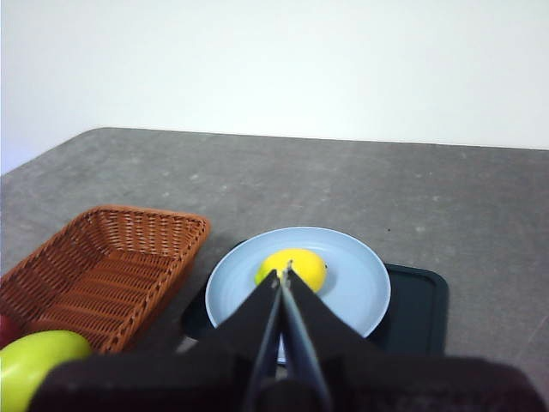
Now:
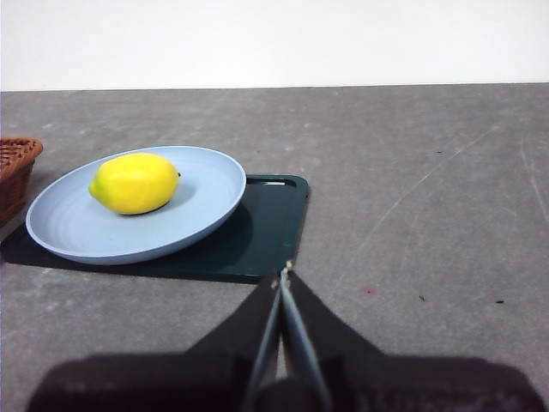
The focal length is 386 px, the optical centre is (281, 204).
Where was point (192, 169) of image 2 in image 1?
[331, 252]
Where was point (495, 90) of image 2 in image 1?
out of view
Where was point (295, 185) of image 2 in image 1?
[434, 284]
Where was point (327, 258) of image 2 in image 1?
hidden
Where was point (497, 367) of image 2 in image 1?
on the gripper
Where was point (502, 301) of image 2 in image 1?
out of view
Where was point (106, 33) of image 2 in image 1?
[243, 88]
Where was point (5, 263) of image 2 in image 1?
[186, 336]
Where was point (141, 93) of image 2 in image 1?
[269, 142]
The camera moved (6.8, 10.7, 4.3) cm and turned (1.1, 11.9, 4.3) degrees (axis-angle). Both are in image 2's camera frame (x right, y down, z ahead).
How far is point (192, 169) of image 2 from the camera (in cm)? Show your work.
Same point in image 1: (331, 252)
Lens distortion: small
With the camera's turn undone = (331, 252) rotated by (-1.1, -11.9, -4.3) degrees = (254, 258)
Shift in y = 258 - 169 = 89 px
Pixels from centre = 258 - 204 = 54 px
Depth = (focal length × move down - pixels from centre × move ahead) / shift = (386 × 10.7 - 54 × 4.3) / 89 = (4130.2 - 232.2) / 89 = 3898 / 89 = 43.8 cm
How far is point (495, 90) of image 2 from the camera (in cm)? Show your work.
Same point in image 1: out of view, so can't triangulate
Depth by eye ≈ 64.3 cm
